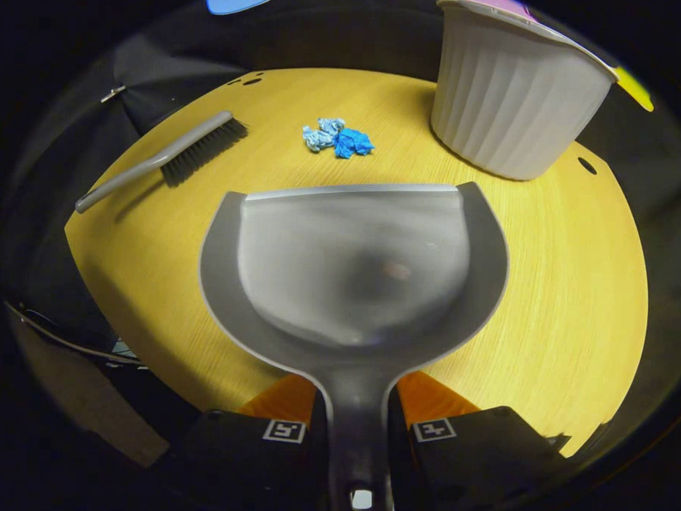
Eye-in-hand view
does the point at (360,166) sit further than 11 cm away from the lens Answer: Yes
Quick one: depth of the point at (453,249)? Answer: In this image, the depth of the point at (453,249) is roughly 17.1 cm.
Depth to the point at (486,213), please. Answer: The estimated depth of the point at (486,213) from the camera is 15.2 cm.
Can you tell me which is farther away, the point at (166,193) or the point at (400,188)? Answer: Between the point at (166,193) and the point at (400,188), the greater distance from the camera belongs to the point at (166,193).
